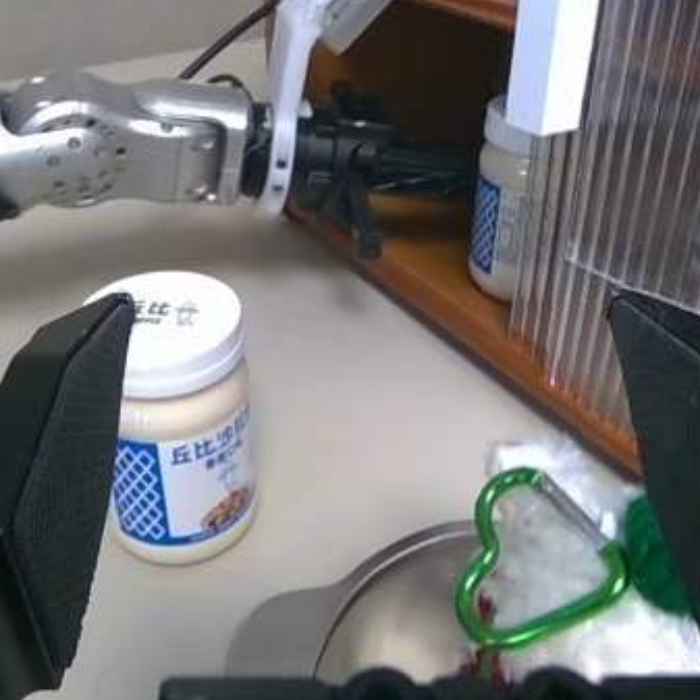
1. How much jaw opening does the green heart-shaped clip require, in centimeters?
4.1 centimetres
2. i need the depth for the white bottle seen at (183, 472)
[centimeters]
Close to 27.4 centimetres.
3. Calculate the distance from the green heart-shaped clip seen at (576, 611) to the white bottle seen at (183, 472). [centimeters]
It comes to 13.3 centimetres.
